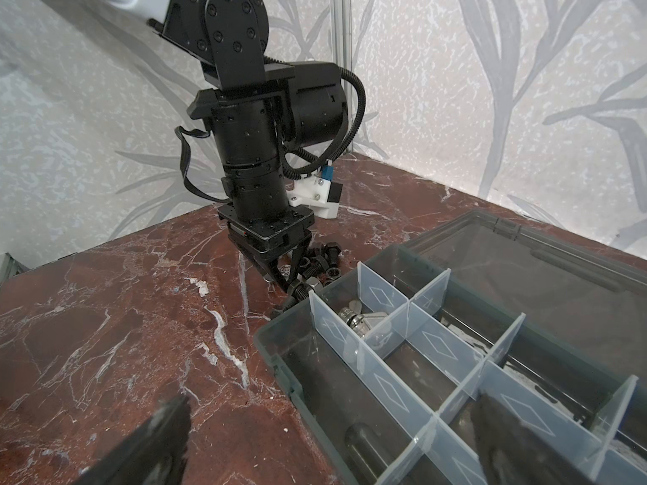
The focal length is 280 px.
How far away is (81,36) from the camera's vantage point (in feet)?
1.444

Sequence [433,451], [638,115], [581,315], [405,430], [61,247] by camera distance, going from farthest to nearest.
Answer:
[61,247] > [638,115] > [581,315] > [405,430] > [433,451]

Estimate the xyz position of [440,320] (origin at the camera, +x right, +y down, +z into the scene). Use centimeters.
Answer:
(13.0, 8.1, 31.3)

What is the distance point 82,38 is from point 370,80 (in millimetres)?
527

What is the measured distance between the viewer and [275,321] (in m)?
0.271

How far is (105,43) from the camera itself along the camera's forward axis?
1.503 feet

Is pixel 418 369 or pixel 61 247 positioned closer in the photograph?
pixel 418 369

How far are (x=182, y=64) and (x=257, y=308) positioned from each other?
454 mm

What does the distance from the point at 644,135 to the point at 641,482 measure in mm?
382

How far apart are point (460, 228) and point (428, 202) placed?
9.1cm

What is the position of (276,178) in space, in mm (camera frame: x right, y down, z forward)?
(-46, -58, 281)

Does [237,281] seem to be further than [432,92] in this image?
No

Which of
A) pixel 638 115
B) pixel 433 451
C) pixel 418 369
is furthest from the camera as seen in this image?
pixel 638 115

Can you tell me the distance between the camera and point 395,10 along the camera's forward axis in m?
0.552

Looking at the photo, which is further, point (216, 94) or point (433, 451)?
point (216, 94)

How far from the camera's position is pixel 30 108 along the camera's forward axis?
44.0cm

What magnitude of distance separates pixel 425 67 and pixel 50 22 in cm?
60.1

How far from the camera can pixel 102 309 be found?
36.8cm

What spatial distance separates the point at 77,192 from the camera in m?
0.513

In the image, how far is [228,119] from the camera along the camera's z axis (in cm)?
24.1

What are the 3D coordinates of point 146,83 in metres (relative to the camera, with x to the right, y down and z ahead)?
(-0.311, -0.262, 0.507)

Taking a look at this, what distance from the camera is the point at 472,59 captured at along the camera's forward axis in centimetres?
47.6

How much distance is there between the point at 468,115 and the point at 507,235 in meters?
0.227
